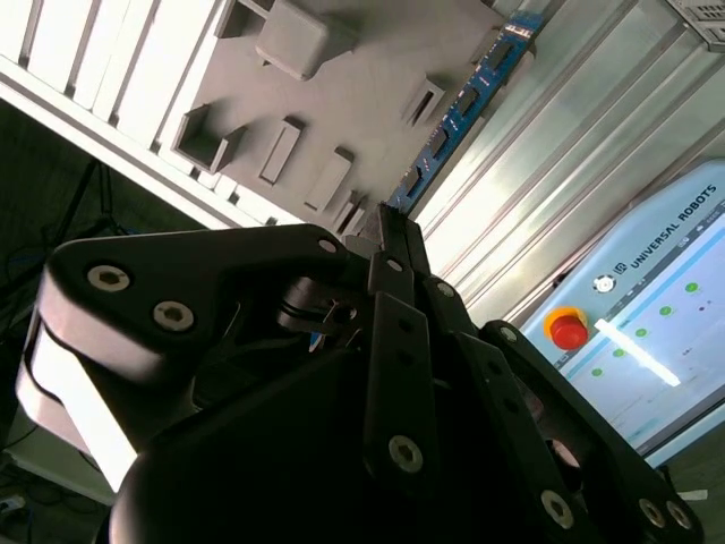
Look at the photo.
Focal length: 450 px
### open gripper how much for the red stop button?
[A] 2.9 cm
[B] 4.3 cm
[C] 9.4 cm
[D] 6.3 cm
[A] 2.9 cm

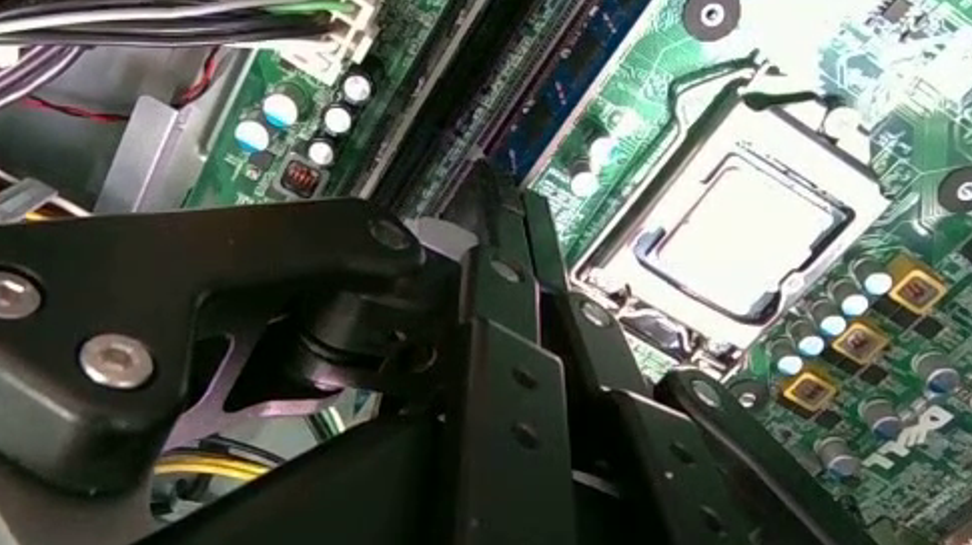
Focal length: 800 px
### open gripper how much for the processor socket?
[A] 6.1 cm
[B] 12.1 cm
[A] 6.1 cm

